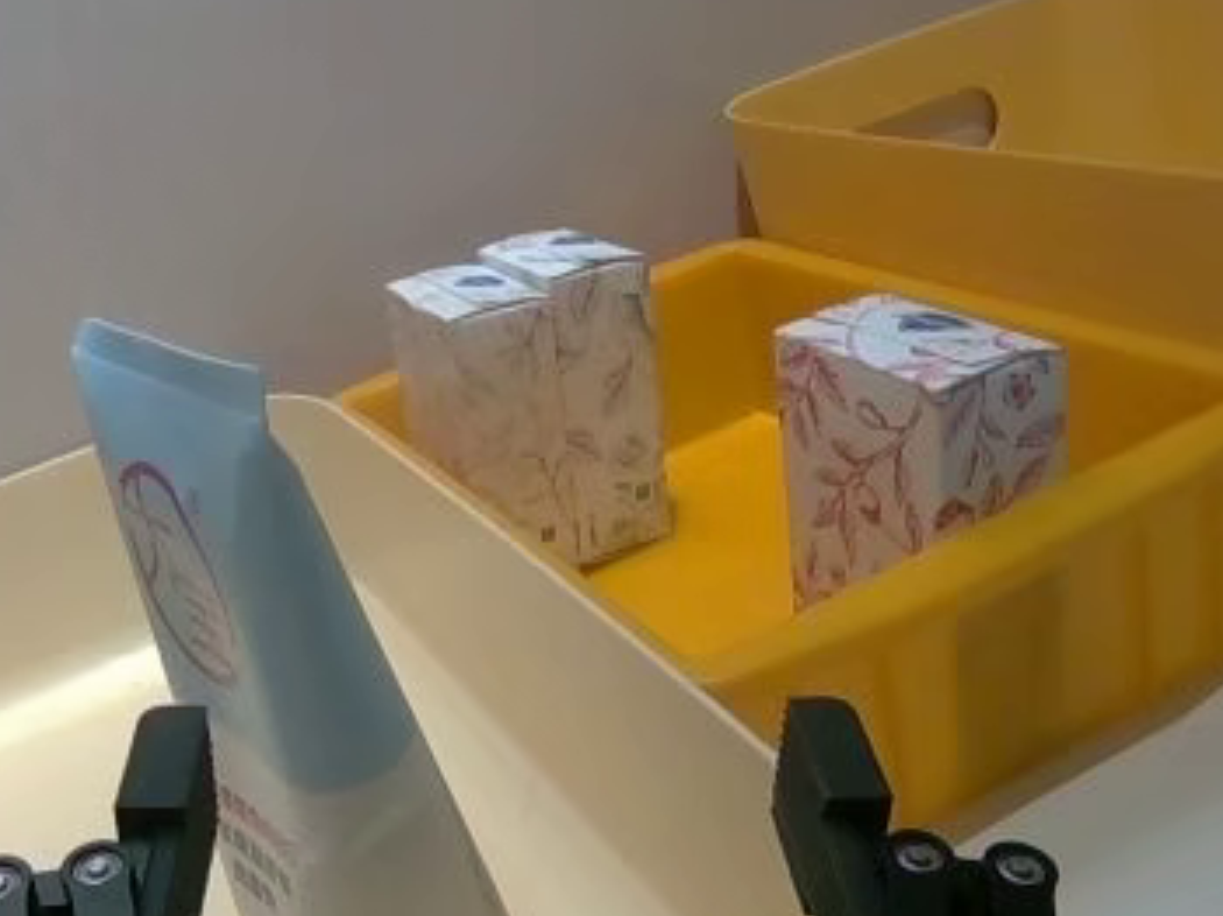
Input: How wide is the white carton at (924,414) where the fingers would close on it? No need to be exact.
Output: 7 cm
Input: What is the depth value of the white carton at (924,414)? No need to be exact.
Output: 29 cm
